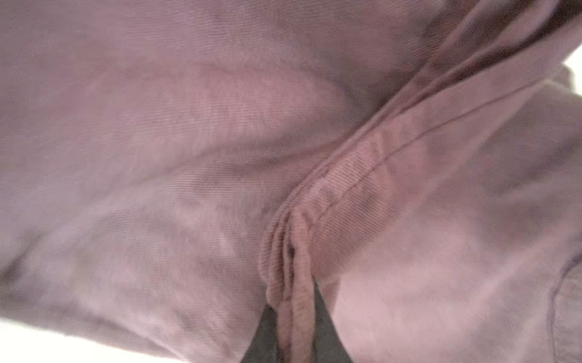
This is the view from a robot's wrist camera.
Please state the horizontal and vertical adjustment that aligns the gripper's axis with the fabric at column 239, row 149. The offset is 2.6 cm left and 5.6 cm up.
Estimate how much forward motion is left before the fingertips draw even with the fabric at column 239, row 149. Estimated 3.1 cm.
